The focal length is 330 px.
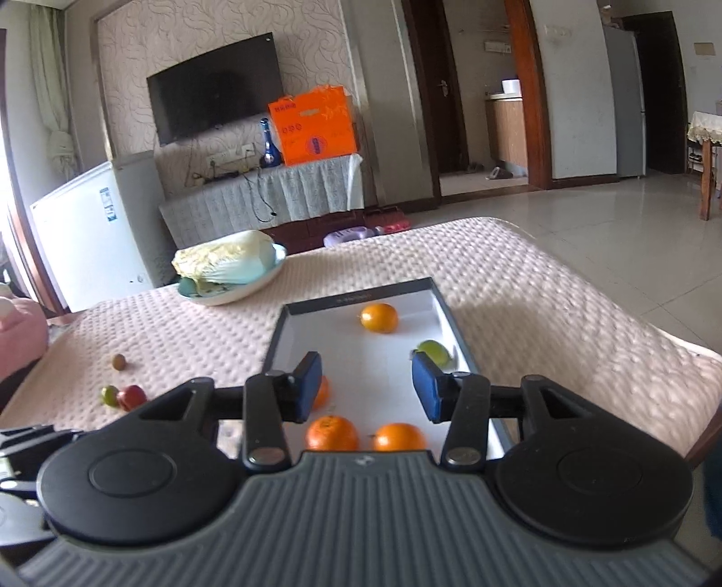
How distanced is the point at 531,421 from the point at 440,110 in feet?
11.669

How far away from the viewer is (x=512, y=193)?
2.386 meters

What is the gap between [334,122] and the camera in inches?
62.53

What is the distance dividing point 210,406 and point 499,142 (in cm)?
353.7

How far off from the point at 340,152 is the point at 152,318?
141.8 centimetres

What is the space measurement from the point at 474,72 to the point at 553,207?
73.81 inches

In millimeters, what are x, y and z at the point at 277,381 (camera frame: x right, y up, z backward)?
(-25, -30, -90)

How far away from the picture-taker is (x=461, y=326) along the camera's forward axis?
1.131 ft

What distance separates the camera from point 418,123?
200.2 centimetres

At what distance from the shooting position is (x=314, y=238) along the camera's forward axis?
1.836 metres

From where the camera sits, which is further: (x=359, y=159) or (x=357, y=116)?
(x=357, y=116)

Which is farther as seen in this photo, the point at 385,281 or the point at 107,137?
the point at 107,137

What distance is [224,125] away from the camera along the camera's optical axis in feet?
6.207

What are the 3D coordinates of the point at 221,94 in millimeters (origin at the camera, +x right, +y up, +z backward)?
(-906, 1147, -1737)

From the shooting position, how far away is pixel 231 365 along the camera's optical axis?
350 millimetres

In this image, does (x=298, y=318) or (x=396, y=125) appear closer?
(x=298, y=318)

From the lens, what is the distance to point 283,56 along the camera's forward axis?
1749mm

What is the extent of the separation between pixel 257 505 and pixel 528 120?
9.289ft

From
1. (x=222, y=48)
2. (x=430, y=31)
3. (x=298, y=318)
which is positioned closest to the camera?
(x=298, y=318)

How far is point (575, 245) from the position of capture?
4.925 ft

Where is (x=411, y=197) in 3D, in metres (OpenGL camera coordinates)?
(0.305, 0.541, -2.225)

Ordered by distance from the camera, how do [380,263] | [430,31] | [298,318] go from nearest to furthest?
1. [298,318]
2. [380,263]
3. [430,31]

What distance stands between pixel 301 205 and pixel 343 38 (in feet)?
3.775
